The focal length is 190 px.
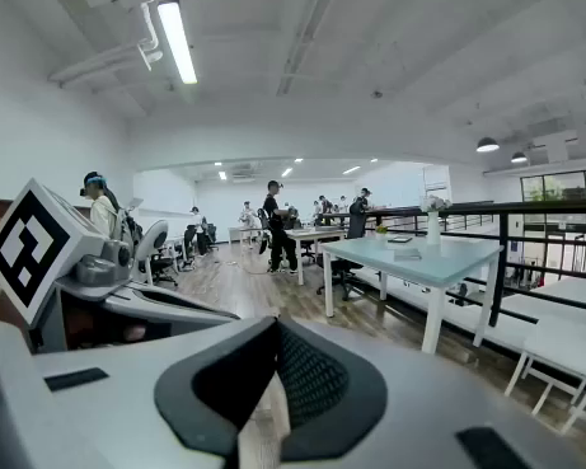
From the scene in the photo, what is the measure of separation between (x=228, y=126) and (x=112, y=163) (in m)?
2.10

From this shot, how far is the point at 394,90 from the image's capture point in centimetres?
318.1

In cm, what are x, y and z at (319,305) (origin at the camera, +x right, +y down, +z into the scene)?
(31.4, 82.9, 216.5)

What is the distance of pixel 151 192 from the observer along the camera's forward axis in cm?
357.6

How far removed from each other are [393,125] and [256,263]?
4.43m

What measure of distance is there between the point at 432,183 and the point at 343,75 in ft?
11.68

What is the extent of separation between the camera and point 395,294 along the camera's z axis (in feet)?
6.62

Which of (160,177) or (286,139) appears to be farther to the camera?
(160,177)

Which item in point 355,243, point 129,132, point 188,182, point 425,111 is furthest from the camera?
point 188,182

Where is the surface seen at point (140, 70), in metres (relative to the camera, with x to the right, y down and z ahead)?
(-2.023, -2.187, 1.587)

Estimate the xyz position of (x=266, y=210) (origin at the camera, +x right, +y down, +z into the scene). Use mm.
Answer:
(-450, -408, 3184)

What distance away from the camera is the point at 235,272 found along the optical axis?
12.955ft

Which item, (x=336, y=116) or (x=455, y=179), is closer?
(x=336, y=116)

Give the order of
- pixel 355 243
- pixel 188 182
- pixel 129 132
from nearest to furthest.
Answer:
pixel 355 243
pixel 129 132
pixel 188 182

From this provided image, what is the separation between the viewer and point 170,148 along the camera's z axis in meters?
2.92

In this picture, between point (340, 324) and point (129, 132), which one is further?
point (129, 132)

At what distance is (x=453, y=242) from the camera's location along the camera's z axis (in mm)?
1202

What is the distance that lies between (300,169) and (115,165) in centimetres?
456.1

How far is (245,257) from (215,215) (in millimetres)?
1715

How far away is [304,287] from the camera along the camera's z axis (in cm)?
276.0

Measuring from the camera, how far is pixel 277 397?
100.0 cm

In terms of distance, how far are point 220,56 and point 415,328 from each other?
3.96 metres

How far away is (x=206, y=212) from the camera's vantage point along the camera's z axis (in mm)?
5635
